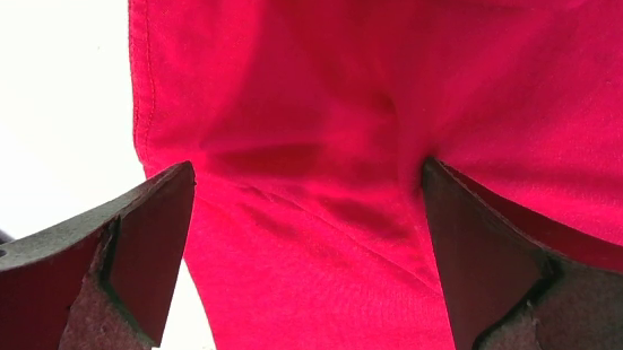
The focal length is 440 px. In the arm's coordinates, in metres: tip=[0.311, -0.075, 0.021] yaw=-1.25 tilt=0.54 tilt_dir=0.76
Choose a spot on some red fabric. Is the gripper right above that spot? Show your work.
Red fabric: at (354, 11)
Going straight down, the gripper lands at: (313, 161)
Error right in the picture ≈ 0.013 m
Error up in the picture ≈ 0.052 m
Picture right, in the arm's axes = (cos(yaw), sin(yaw)) = (cos(-1.25), sin(-1.25)) = (0.315, -0.949)
Picture up, in the arm's axes = (-sin(yaw), cos(yaw)) = (0.949, 0.315)
Move = error right × picture right + error up × picture up = 0.013 × (0.315, -0.949) + 0.052 × (0.949, 0.315) = (0.053, 0.004) m
Goal = tip + move = (0.311, -0.075) + (0.053, 0.004) = (0.364, -0.071) m
Distance to move = √(0.053² + 0.004²) = 0.053 m
Lined up (within 0.02 m)? 0.053 ≥ 0.02, so no
